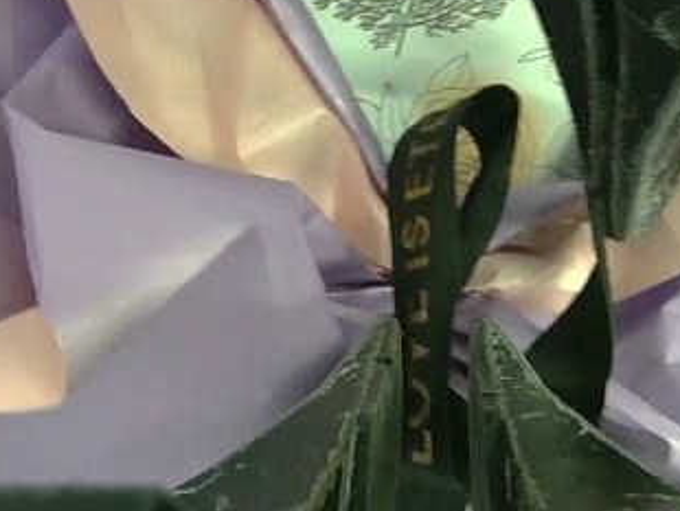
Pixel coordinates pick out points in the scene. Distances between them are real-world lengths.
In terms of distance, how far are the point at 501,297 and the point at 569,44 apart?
0.070 m

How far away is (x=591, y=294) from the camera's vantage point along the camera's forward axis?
0.628ft

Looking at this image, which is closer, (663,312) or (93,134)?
(93,134)

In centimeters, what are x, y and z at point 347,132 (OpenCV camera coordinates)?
(0.2, -2.7, 19.2)

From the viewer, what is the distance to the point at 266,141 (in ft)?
0.617

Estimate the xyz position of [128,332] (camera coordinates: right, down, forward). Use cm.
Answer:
(-2.5, 0.9, 10.7)

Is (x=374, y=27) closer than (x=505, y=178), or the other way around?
(x=505, y=178)

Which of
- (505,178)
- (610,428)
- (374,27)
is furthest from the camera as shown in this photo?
(374,27)

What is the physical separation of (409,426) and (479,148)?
6.6 centimetres

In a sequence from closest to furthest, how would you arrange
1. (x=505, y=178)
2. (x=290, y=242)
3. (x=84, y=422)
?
(x=84, y=422) → (x=290, y=242) → (x=505, y=178)

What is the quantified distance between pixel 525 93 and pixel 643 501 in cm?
19.4

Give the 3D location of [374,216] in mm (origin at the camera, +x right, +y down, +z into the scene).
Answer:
(8, -9, 197)

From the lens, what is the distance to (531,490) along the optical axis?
7.8cm

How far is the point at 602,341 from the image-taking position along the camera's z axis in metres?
0.182

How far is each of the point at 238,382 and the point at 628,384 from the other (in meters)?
0.114

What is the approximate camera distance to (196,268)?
11.3 centimetres

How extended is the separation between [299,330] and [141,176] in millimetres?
31

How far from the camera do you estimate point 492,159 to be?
0.194 metres

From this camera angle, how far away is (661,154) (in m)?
0.167

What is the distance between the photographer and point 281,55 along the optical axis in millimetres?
187

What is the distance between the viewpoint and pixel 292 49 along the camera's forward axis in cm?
18.5

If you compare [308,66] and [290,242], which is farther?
[308,66]
